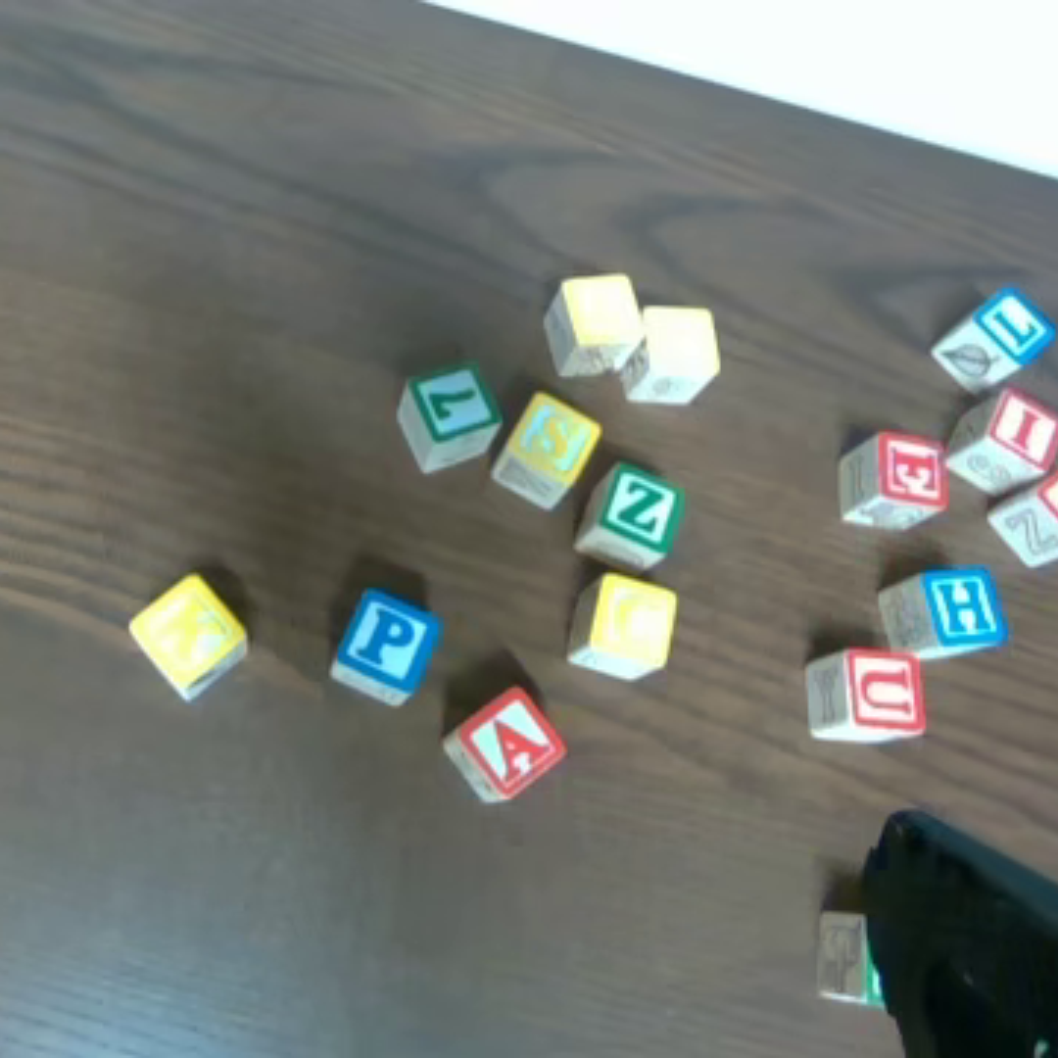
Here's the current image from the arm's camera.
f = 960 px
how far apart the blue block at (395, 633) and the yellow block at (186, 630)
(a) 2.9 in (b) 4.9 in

(a)

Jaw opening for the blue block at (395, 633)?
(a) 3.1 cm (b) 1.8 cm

(a)

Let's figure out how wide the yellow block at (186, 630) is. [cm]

3.0 cm.

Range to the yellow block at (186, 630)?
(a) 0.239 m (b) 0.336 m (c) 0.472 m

(b)

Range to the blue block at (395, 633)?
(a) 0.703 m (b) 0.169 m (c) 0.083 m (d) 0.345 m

(d)

